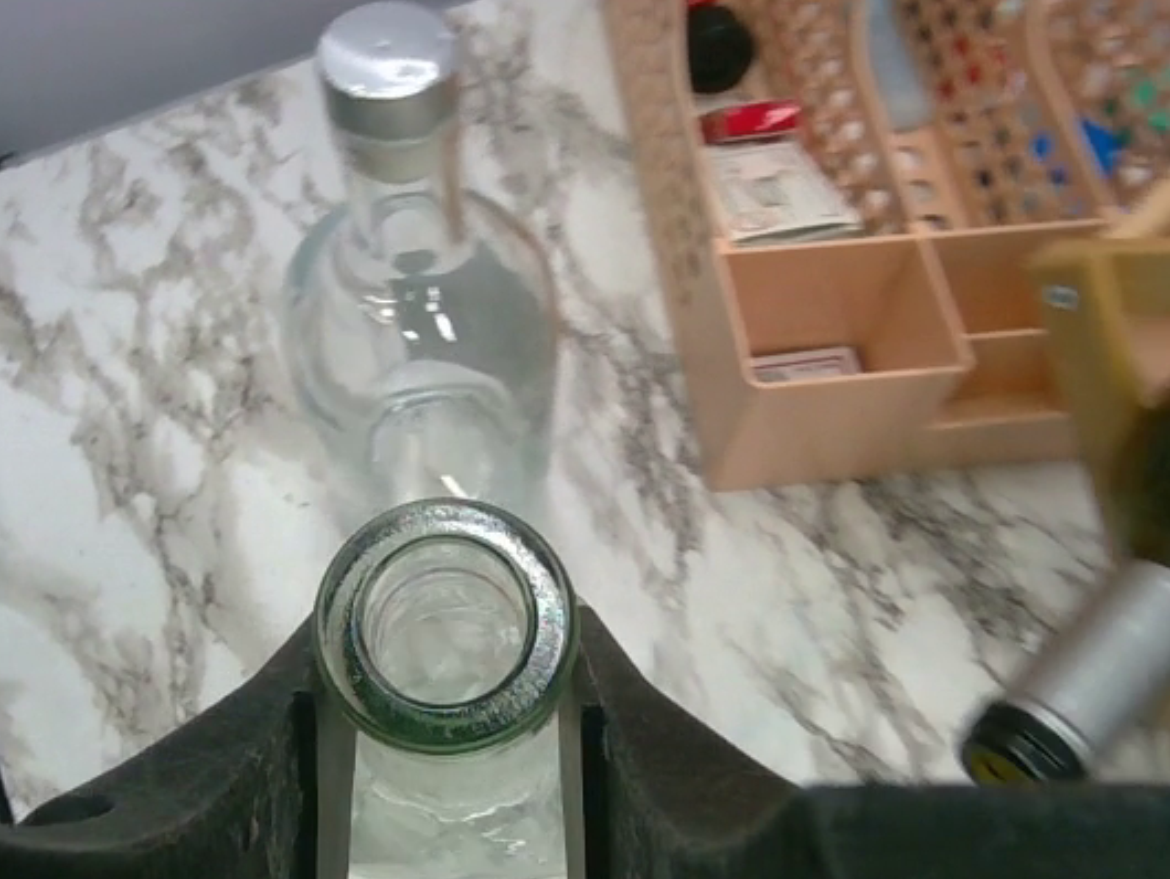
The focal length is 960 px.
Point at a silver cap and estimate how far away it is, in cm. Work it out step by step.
Pixel: (387, 43)
Edge pixels: (318, 71), (455, 71)
Size in pixels = 455 − 318 = 137 px
Actual size ≈ 3.1 cm
Distance from the camera = focal length × actual size / size in pixels = 960 × 3.1 / 137 = 21.7 cm
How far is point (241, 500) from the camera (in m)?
0.428
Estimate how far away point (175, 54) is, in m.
0.546
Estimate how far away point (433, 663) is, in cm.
12.7
